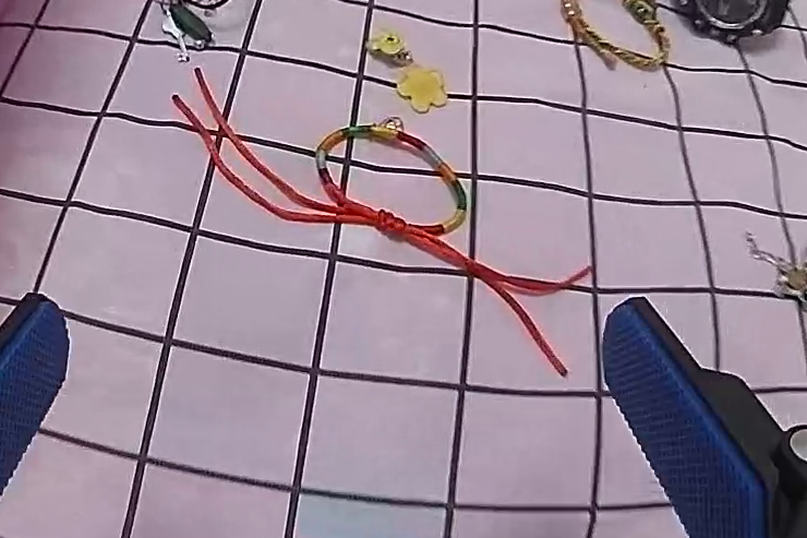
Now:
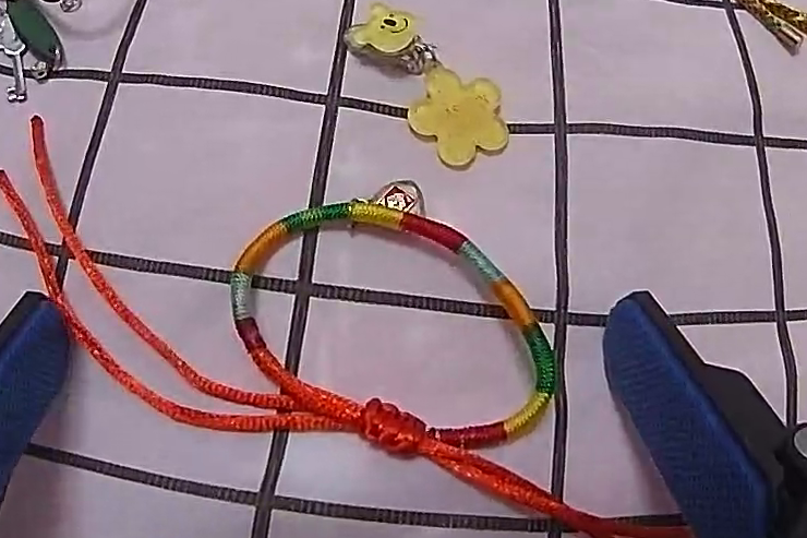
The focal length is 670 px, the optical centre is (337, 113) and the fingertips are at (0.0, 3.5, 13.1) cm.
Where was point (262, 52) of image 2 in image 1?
[321, 48]
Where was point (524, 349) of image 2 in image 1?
[453, 191]
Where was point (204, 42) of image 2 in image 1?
[289, 39]
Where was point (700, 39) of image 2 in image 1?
[557, 59]
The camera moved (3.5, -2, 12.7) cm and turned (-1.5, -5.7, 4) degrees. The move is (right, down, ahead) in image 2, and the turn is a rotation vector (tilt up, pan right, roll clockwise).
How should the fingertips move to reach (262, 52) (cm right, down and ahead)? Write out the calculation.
In image 1: (321, 48)
Lens distortion: small
With the camera's turn undone = (321, 48) rotated by (1.5, 5.7, -4) degrees = (383, 29)
Shift in x = 383 − 262 = 121 px
Pixels from centre = 383 − 337 = 46 px
Depth = (focal length × move right − pixels from centre × move ahead) / shift = (670 × 3.5 − 46 × 12.7) / 121 = (2345 − 584.2) / 121 = 1760.8 / 121 = 14.6 cm
Right of the camera = (x − centre x) × depth / focal length = (262 − 337) × 14.6 / 670 = -1.6 cm
Down from the camera = (y − centre y) × depth / focal length = (52 − 113) × 14.6 / 670 = -1.3 cm
Offset = (right, down, depth) − fingertips = (-1.6, -1.3, 14.6) − (0.0, 3.5, 13.1) = (-1.6, -4.8, 1.5) cm
Would closing now pinch that exact spot? no
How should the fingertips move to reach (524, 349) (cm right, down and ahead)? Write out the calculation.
In image 1: (453, 191)
Lens distortion: significant, but it mostly cancels in the depth
With the camera's turn undone = (453, 191) rotated by (1.5, 5.7, -4) degrees = (527, 164)
Shift in y = 164 − 349 = -185 px
Pixels from centre = 164 − 113 = 51 px
Depth = (focal length × move down − pixels from centre × move ahead) / shift = (670 × (-2) − 51 × 12.7) / (-185) = (-1340 − 647.7) / (-185) = -1987.7 / (-185) = 10.7 cm
Right of the camera ≈ 3.2 cm
Down from the camera ≈ 4.1 cm
Offset = (right, down, depth) − fingertips = (3.2, 4.1, 10.7) − (0.0, 3.5, 13.1) = (3.2, 0.6, -2.4) cm
Would closing now pinch that exact spot? maybe
